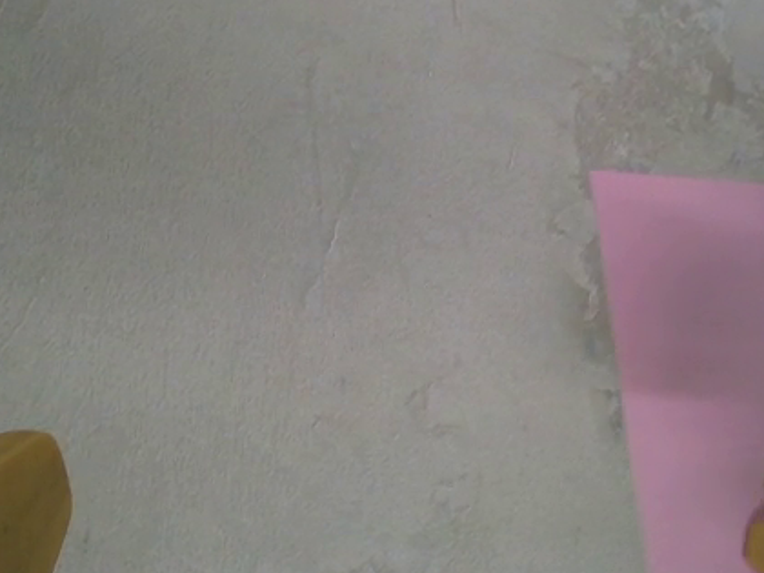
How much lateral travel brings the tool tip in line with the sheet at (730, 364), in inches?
right 5.7in
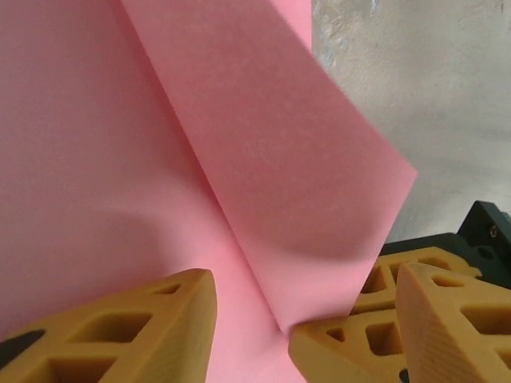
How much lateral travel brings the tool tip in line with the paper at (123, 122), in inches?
left 1.5in
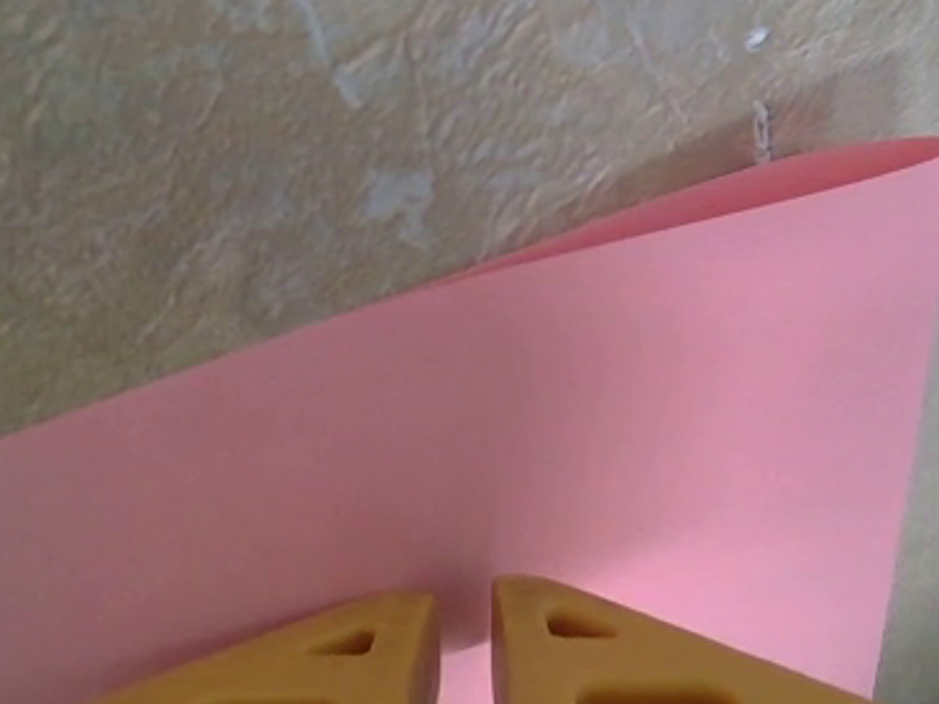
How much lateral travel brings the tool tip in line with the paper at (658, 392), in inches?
right 0.8in
